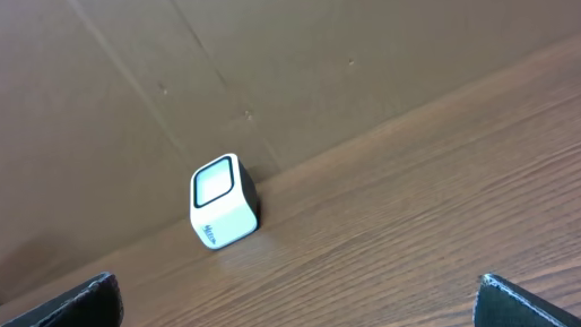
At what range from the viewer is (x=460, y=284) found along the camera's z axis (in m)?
0.29

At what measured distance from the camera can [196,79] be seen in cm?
61.1

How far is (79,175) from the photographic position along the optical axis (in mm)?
712

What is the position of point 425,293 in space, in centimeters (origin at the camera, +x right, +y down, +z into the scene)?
(11.2, 10.8, 30.2)

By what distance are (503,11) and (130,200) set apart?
72.6cm

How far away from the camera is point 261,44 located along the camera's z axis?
1.894 feet

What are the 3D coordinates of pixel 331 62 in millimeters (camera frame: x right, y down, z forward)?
(66, -160, 582)

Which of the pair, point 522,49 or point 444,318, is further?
point 522,49

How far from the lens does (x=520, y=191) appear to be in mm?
337

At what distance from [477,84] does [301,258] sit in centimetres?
38.3

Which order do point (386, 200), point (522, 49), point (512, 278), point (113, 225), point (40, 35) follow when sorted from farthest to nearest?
point (113, 225) → point (40, 35) → point (522, 49) → point (386, 200) → point (512, 278)

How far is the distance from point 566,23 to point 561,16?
0.048ft

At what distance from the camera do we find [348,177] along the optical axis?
0.53m

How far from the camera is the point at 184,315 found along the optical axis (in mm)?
454

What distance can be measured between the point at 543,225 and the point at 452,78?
34.2 cm

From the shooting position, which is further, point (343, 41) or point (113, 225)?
point (113, 225)

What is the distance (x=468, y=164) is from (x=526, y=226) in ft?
0.39

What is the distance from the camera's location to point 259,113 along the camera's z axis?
63.0 cm

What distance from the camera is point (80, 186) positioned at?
72.3 cm

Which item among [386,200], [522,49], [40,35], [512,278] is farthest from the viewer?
[40,35]

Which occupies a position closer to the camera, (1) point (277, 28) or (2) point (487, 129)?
(2) point (487, 129)

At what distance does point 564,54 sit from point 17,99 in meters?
0.88

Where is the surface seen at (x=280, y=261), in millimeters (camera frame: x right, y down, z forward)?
(-11, 118, 441)
